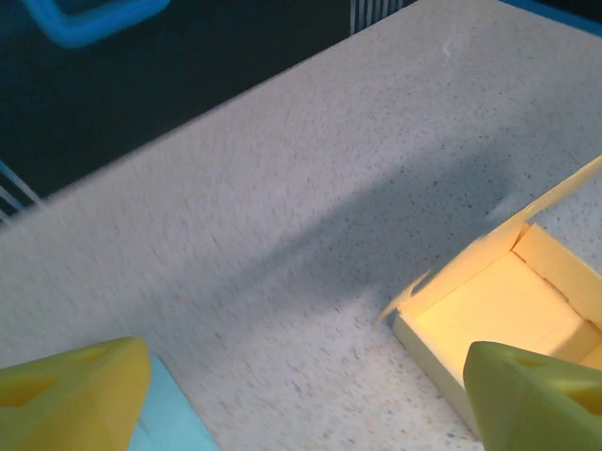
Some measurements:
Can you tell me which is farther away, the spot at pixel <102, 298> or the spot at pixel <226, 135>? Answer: The spot at pixel <226, 135>
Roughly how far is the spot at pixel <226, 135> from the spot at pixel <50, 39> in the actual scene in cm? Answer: Approximately 20.0 centimeters
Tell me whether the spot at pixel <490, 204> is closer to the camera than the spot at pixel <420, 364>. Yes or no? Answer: No
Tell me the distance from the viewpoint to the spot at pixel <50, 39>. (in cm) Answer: Approximately 33.7 centimeters
